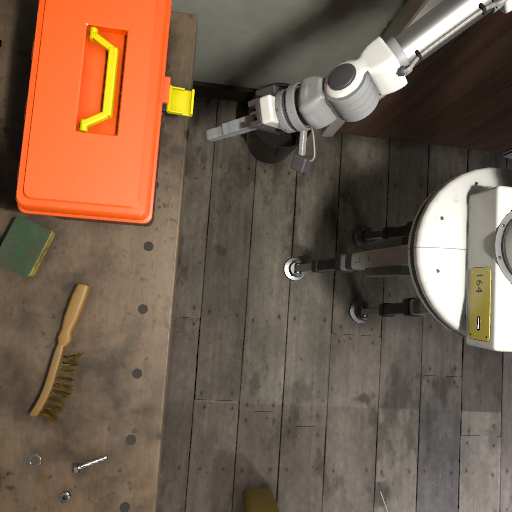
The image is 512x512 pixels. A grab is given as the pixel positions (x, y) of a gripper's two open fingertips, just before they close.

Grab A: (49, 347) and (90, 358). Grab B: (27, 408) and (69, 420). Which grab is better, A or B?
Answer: A

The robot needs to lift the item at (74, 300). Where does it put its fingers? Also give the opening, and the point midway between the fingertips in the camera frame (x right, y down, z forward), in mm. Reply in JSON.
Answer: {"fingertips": [[53, 344], [88, 354]], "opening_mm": 65, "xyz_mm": [-339, 172, 767]}

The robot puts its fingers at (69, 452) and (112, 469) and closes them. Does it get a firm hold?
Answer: No

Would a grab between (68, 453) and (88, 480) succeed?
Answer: Yes

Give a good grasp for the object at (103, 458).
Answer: [[82, 447], [96, 477]]

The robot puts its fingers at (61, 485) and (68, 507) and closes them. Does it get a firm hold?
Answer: No

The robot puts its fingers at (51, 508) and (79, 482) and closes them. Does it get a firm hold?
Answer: No

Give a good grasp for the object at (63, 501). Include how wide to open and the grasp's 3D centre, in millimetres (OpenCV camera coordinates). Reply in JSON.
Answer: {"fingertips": [[54, 490], [75, 502]], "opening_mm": 41, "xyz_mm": [-342, 431, 752]}

